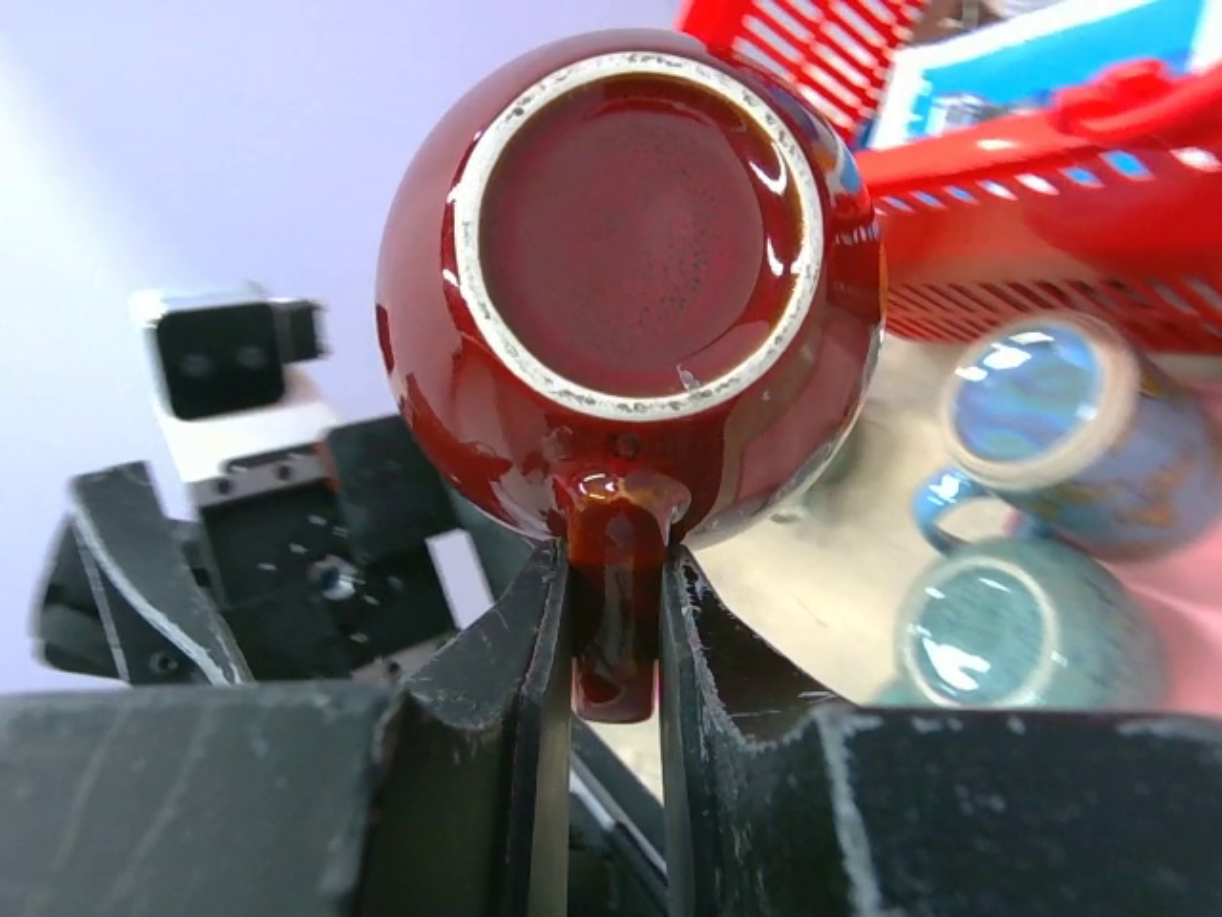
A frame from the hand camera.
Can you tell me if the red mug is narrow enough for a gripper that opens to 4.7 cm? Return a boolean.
false
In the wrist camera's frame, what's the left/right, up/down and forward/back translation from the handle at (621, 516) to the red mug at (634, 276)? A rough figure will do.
right: 0 cm / up: 4 cm / back: 1 cm
